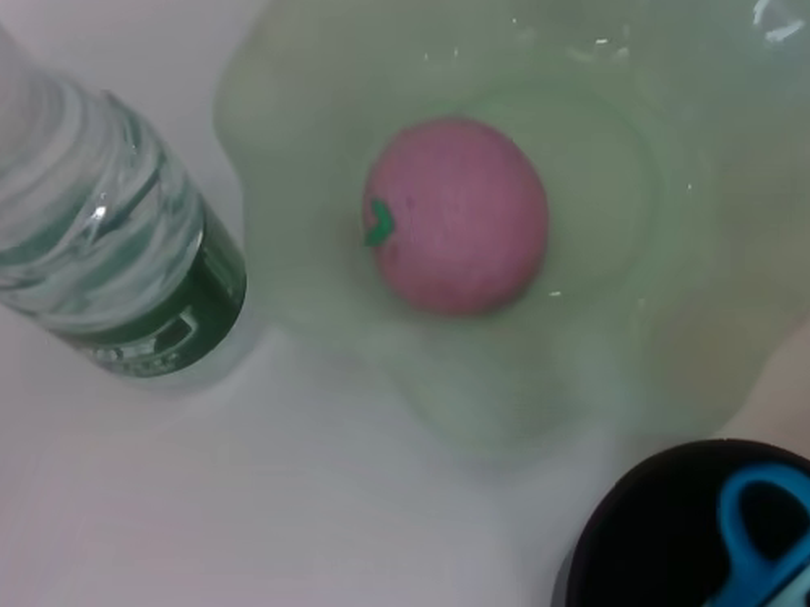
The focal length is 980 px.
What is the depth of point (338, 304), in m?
0.316
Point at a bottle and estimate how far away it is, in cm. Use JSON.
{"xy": [112, 253], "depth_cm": 25.0}
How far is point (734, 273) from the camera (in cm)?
35.1
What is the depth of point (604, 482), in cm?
33.8
